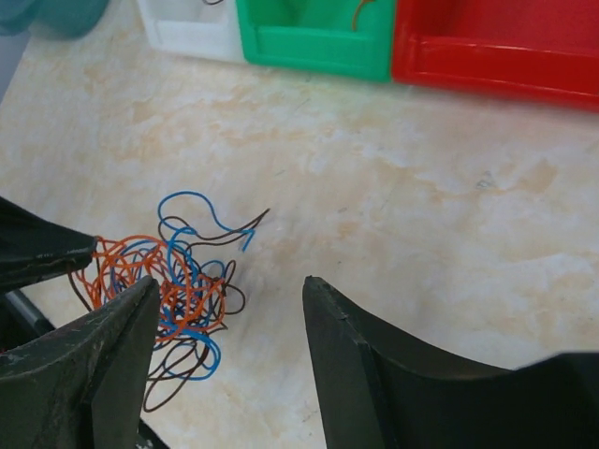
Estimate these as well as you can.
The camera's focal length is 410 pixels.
In camera terms, the target is the white bin located at 192,28: what left/right, up/down and forward/back move should the red bin located at 545,50 make to get there?
left 19.2 cm, then up 8.3 cm, then forward 14.7 cm

Without moving the green bin located at 299,35, would the gripper need to be moved left to get in line with it?
nope

